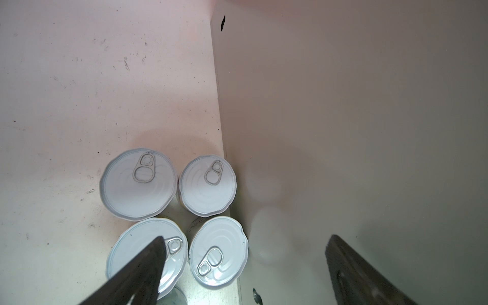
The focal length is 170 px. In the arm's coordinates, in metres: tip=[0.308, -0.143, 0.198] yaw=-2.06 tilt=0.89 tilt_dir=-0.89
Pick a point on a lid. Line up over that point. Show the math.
Lid: at (139, 177)
Where the gripper would land: (197, 229)
Gap right in the picture ≈ -0.068 m
Gap up in the picture ≈ 0.053 m
Picture right, in the arm's axes = (cos(yaw), sin(yaw)) = (cos(-2.06), sin(-2.06)) = (-0.470, -0.883)
Picture up, in the arm's axes = (-sin(yaw), cos(yaw)) = (0.883, -0.470)
Move = gap right · picture right + gap up · picture up = -0.068 · (-0.470, -0.883) + 0.053 · (0.883, -0.470) = (0.079, 0.035) m
New position = tip + move = (0.308, -0.143) + (0.079, 0.035) = (0.387, -0.108) m
Length of the move = √(0.079² + 0.035²) = 0.086 m
Lined up before the move (within 0.02 m)? 0.086 ≥ 0.02, so no
